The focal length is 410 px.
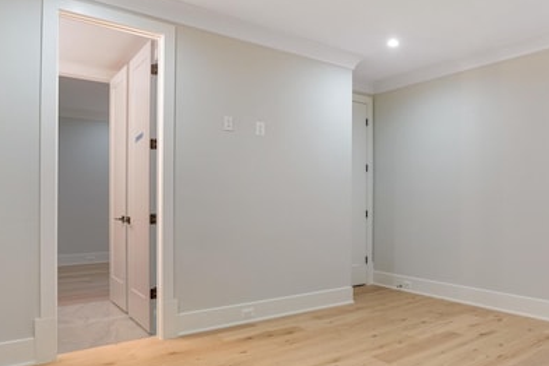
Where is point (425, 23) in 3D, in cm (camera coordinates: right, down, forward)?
(131, -137, 344)

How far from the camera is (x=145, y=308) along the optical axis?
359 cm

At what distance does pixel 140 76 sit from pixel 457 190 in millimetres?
3305

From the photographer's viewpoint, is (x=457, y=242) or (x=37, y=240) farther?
(x=457, y=242)

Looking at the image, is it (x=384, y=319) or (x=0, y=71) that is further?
(x=384, y=319)

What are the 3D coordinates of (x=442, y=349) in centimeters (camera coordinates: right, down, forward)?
(123, 122, 281)

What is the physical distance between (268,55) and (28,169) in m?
2.10

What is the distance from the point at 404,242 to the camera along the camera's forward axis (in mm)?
4832

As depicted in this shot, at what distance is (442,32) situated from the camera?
11.9 feet

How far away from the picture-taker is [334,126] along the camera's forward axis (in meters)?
4.28

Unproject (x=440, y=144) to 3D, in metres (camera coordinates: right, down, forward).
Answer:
(1.89, -0.43, 4.44)

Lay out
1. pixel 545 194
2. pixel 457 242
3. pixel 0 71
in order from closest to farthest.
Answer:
pixel 0 71
pixel 545 194
pixel 457 242

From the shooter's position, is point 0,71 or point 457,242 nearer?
point 0,71

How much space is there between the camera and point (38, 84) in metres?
3.00

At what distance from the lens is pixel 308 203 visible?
409 centimetres

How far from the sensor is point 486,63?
4.00 m

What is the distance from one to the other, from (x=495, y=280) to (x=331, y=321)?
173 cm

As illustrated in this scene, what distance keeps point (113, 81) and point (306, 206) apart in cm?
255

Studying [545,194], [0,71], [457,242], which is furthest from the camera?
[457,242]

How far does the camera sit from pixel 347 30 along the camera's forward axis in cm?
372

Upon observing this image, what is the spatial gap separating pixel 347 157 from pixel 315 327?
1796 millimetres

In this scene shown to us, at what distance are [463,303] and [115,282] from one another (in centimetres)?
371

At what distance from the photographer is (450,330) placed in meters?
3.22
